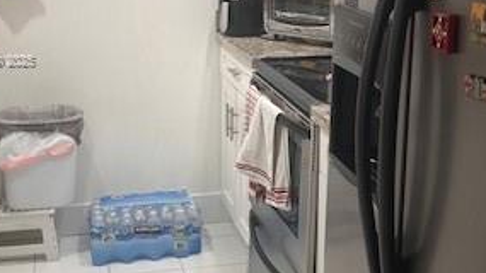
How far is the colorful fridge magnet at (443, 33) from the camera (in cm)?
123.1
